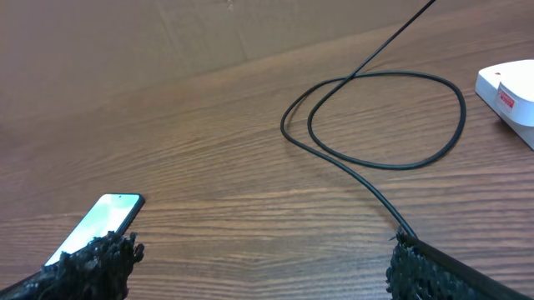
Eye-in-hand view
Looking down the gripper's axis, the fingertips are behind the phone by 19.0 centimetres.
On the wrist cam picture, the white adapter is away from where the fingers aim, vertically, by 2.8 centimetres up.
Judging by eye, the white adapter is 22.8 centimetres from the camera.
